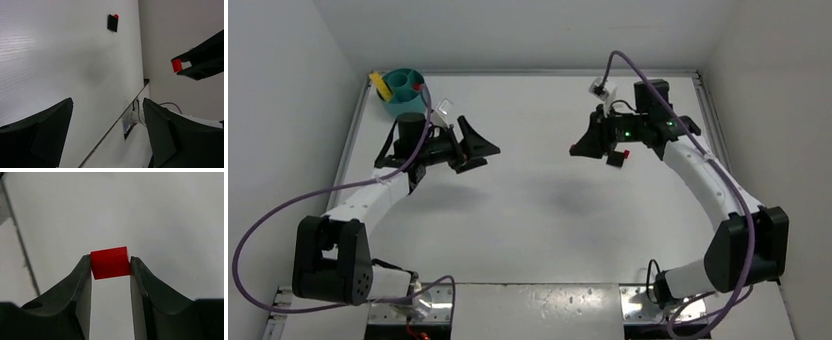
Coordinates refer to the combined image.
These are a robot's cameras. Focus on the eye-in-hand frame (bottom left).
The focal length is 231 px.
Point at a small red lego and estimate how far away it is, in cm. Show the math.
Position in the image: (109, 262)
Edge pixels: (108, 249), (112, 277)
Size in the image = √((112 - 108)² + (277 - 249)²) = 28 px
Real size ≈ 1.8 cm
Depth = focal length × real size / size in the image = 231 × 1.8 / 28 = 14.8 cm
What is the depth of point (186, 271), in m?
0.341
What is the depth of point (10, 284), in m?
0.479
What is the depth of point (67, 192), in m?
0.470
